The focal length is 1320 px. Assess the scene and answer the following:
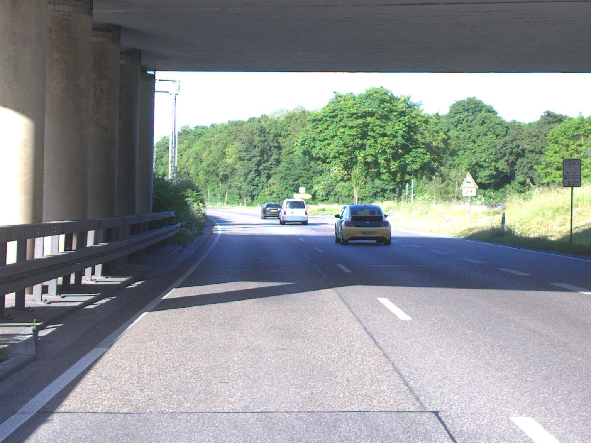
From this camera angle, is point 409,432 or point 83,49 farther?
point 83,49

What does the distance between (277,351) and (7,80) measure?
7.94 meters

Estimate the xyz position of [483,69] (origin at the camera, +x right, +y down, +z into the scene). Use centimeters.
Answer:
(521, -420, 3677)

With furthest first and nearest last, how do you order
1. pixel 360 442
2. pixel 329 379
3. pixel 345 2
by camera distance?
pixel 345 2 > pixel 329 379 > pixel 360 442

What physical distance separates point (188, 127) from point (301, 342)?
59335mm

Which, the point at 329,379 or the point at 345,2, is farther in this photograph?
the point at 345,2

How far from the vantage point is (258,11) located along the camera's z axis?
2700 cm

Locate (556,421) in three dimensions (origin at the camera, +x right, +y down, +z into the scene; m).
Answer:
(1.86, 1.42, 9.45)

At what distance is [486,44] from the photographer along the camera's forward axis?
31.0 m

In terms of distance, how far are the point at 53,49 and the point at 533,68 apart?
18749 mm

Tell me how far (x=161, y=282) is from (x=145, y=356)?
528 inches

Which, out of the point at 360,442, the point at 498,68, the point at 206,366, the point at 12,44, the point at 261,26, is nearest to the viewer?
the point at 360,442

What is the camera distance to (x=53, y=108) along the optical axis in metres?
20.3

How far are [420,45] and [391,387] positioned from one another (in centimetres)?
2115

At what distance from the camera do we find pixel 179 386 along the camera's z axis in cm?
1127

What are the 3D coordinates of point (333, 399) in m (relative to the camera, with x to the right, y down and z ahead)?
(0.30, 1.41, 10.55)

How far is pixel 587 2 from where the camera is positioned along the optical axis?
23.9m

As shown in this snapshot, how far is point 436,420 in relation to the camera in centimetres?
953

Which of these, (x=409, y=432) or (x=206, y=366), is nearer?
(x=409, y=432)

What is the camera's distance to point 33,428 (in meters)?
9.18

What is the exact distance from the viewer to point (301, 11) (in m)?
26.7

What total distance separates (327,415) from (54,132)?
11730mm

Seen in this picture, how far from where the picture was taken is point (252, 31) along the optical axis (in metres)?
30.2
